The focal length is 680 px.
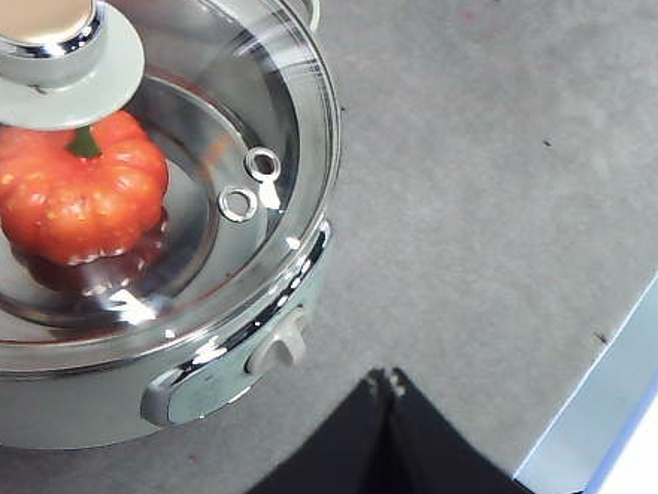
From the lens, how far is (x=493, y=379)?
428 millimetres

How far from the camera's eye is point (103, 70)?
279 millimetres

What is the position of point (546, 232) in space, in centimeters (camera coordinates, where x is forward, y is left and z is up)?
(48.6, -16.0, 1.1)

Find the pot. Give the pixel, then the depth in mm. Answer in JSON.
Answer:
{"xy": [48, 411], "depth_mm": 291}

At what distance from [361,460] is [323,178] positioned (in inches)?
9.29

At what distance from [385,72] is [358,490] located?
0.47 meters

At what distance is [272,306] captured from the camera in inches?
11.77

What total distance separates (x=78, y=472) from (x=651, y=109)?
50.7 centimetres

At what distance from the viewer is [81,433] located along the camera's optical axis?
32.3 cm

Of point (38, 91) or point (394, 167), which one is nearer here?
point (38, 91)

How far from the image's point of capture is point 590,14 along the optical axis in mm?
600

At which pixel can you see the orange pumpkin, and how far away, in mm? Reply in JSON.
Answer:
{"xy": [73, 194], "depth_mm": 327}

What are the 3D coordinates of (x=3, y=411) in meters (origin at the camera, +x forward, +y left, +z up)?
(0.292, 0.133, -0.068)

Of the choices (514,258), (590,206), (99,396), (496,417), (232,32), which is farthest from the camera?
(590,206)

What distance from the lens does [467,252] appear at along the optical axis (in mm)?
467

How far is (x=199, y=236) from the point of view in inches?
15.62

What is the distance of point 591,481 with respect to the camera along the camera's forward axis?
16.31 inches

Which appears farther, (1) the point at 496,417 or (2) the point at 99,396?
(1) the point at 496,417

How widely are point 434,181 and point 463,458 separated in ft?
1.34
